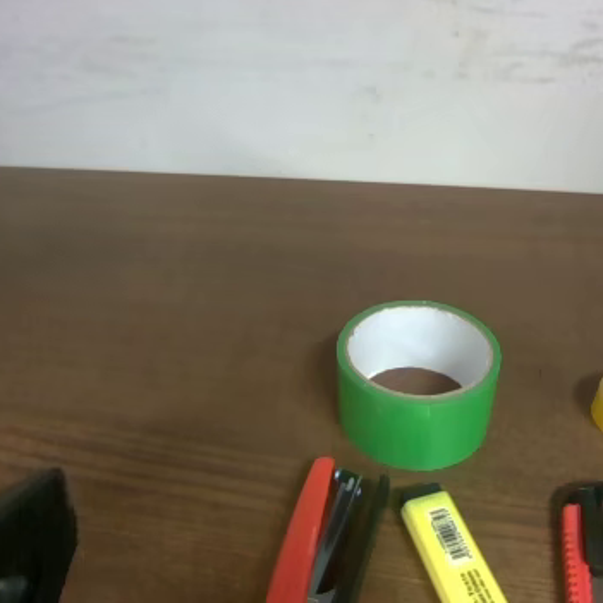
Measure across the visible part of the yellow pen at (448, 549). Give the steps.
Real size ≈ 2.3 cm
Edges: (425, 561), (470, 538)
Size in pixels = √((470 - 425)² + (561 - 538)²) = 51 px
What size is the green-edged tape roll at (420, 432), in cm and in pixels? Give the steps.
Real size ≈ 9.7 cm
Edges: (419, 303), (419, 469)
Size in pixels = 469 - 303 = 166 px
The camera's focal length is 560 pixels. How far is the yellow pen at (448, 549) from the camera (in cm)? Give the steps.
Distance from the camera = focal length × real size / size in pixels = 560 × 2.3 / 51 = 25.3 cm
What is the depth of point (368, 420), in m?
0.291
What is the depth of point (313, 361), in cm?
37.3
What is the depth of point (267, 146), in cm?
62.5
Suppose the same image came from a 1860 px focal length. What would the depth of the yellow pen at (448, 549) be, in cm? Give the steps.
Distance from the camera = focal length × real size / size in pixels = 1860 × 2.3 / 51 = 83.9 cm
